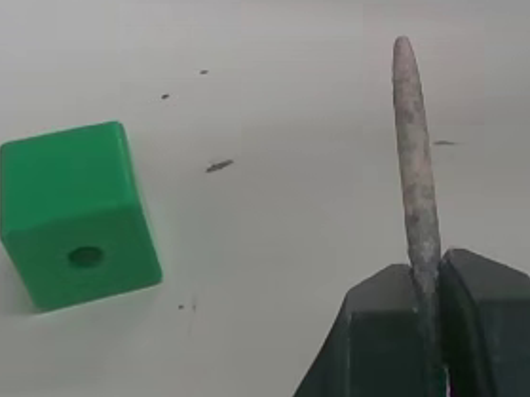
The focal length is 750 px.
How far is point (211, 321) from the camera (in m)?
0.17
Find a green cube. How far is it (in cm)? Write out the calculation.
Pixel: (76, 213)
Opposite edges: (50, 133), (92, 301)
Span in pixels = sqrt((92 - 50)**2 + (301 - 133)**2) = 173 px
True span ~ 3.9 cm
Distance = focal length * true span / span in pixels = 750 * 3.9 / 173 = 16.9 cm
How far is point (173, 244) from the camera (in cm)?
18.5
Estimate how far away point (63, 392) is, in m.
0.16
